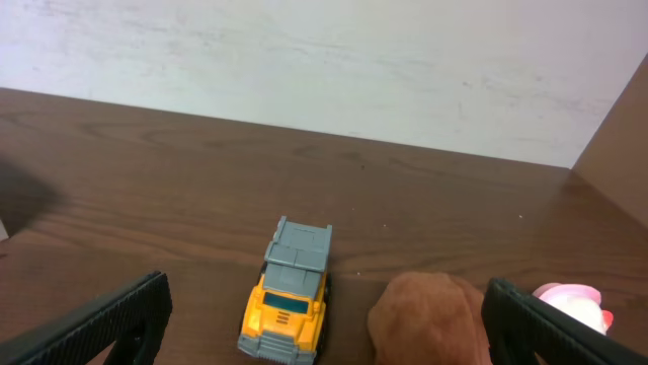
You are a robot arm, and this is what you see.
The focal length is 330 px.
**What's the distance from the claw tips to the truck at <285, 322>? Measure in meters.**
about 0.15 m

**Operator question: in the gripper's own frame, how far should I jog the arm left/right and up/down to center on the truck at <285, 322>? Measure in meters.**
0.03 m left, 0.11 m down

